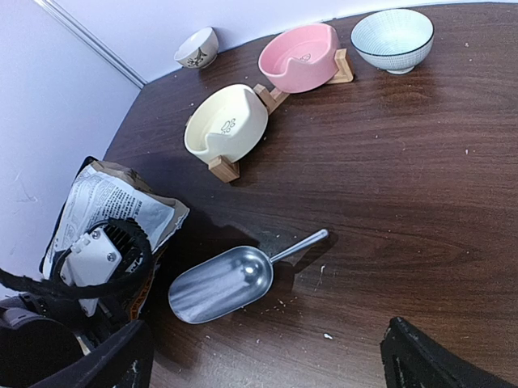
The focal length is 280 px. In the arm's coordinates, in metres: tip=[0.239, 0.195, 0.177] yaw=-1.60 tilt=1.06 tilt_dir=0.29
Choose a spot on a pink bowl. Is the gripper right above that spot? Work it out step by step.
Pink bowl: pixel (297, 64)
Spot straight below the gripper: (360, 337)
Offset right in the picture ≈ -0.001 m
Offset up in the picture ≈ 0.307 m
Picture right, in the arm's axes = (cos(yaw), sin(yaw)) = (cos(-1.60), sin(-1.60)) = (-0.029, -1.000)
Picture up, in the arm's axes = (-sin(yaw), cos(yaw)) = (1.000, -0.029)
Move = offset right * picture right + offset up * picture up = -0.001 * (-0.029, -1.000) + 0.307 * (1.000, -0.029) = (0.307, -0.008) m
New position = tip + move = (0.239, 0.195) + (0.307, -0.008) = (0.546, 0.187) m
Length of the move = sqrt(0.307^2 + (-0.008)^2) = 0.307 m
Lined up (within 0.02 m)? 0.307 >= 0.02, so no
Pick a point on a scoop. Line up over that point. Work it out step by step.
Scoop: pixel (231, 280)
Spot straight below the gripper: (360, 337)
Offset right in the picture ≈ -0.118 m
Offset up in the picture ≈ 0.066 m
Picture right, in the arm's axes = (cos(yaw), sin(yaw)) = (cos(-1.60), sin(-1.60)) = (-0.029, -1.000)
Picture up, in the arm's axes = (-sin(yaw), cos(yaw)) = (1.000, -0.029)
Move = offset right * picture right + offset up * picture up = -0.118 * (-0.029, -1.000) + 0.066 * (1.000, -0.029) = (0.069, 0.116) m
New position = tip + move = (0.239, 0.195) + (0.069, 0.116) = (0.308, 0.311) m
Length of the move = sqrt(0.069^2 + 0.116^2) = 0.135 m
Lined up to begin with (within 0.02 m)? 0.135 >= 0.02, so no
